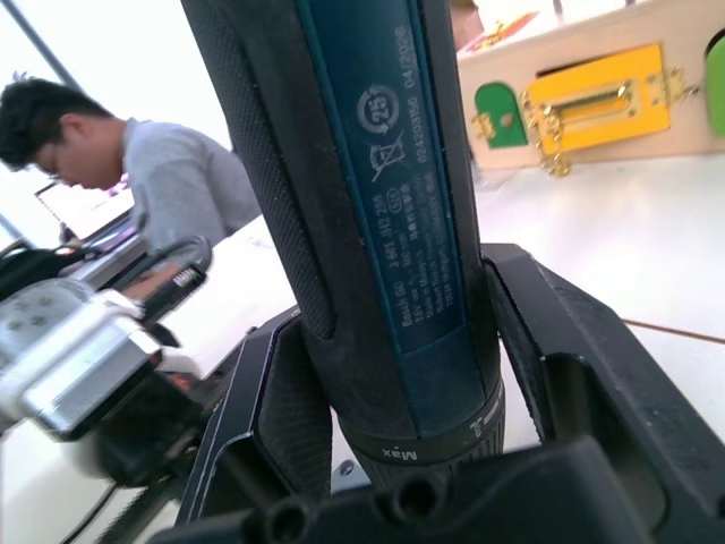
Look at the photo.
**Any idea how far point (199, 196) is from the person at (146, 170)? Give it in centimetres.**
Roughly 11.6 centimetres in a straight line.

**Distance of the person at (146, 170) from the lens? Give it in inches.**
Roughly 35.7 inches from the viewpoint.

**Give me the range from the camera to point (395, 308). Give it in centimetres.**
The camera is 6.6 centimetres from point (395, 308).

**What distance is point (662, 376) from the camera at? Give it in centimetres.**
Somewhere near 5.5 centimetres.

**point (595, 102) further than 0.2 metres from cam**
yes

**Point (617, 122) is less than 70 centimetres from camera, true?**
yes

